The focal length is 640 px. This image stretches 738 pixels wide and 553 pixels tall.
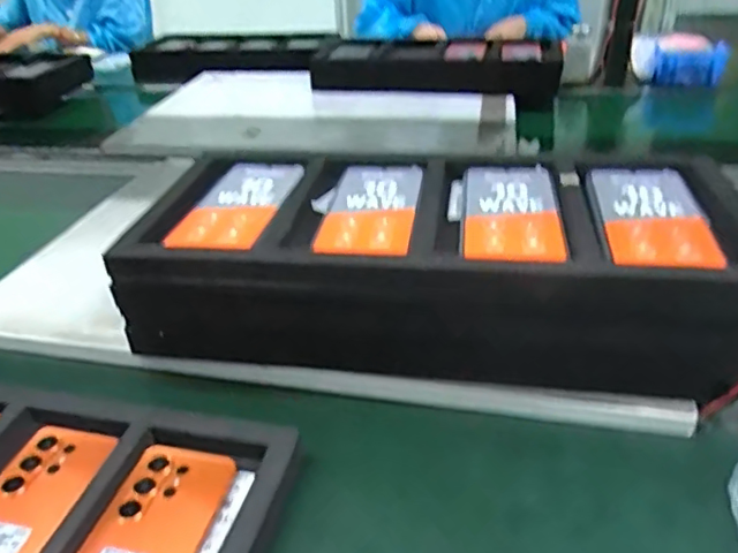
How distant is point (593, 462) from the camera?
476 mm

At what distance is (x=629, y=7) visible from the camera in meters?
1.212

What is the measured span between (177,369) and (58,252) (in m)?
0.305

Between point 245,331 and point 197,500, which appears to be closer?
point 197,500

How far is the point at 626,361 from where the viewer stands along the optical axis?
48.1 centimetres

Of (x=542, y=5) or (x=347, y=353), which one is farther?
(x=542, y=5)

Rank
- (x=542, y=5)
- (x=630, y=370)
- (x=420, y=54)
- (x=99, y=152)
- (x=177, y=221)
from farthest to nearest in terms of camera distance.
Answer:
(x=542, y=5), (x=420, y=54), (x=99, y=152), (x=177, y=221), (x=630, y=370)

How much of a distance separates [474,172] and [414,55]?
809mm

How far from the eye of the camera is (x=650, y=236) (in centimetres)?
48.3

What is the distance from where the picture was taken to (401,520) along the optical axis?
444mm

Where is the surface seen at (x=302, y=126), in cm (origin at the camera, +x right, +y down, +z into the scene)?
(-12.1, -27.4, 116.2)

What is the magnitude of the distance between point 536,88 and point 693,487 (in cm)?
88.9

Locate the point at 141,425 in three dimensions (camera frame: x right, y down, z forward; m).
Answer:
(-0.178, 0.117, 0.494)

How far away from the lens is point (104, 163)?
108.5 cm

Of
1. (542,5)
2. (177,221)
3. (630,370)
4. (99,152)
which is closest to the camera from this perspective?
(630,370)

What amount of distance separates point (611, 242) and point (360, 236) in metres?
0.186

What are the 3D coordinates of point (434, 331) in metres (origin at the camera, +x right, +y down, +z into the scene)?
(0.051, 0.043, 0.501)

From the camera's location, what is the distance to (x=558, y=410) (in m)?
0.515

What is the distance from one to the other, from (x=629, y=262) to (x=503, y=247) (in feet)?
0.286

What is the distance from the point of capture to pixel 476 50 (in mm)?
1306

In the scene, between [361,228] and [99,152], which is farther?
[99,152]

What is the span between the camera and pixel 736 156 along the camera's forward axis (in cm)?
101.2

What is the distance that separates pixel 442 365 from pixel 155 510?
0.244 m
